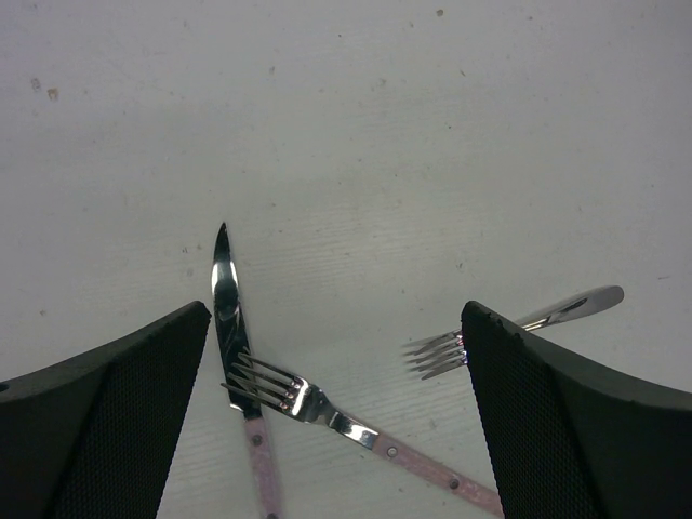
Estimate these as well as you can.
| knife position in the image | x=226, y=315 |
